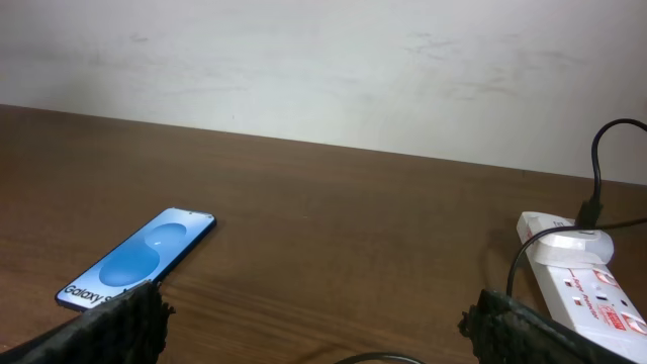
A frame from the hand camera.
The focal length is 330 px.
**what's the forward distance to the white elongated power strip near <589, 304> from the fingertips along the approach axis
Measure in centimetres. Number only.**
14.0

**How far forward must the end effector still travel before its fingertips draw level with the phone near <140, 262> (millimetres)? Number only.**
197

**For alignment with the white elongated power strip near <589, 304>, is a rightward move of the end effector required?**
Yes

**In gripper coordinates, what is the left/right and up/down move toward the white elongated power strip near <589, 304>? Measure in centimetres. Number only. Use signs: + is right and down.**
23.1, 14.2

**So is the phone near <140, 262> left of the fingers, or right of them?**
left

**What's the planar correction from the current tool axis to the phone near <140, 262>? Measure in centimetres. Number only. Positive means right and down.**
-18.7, 14.4

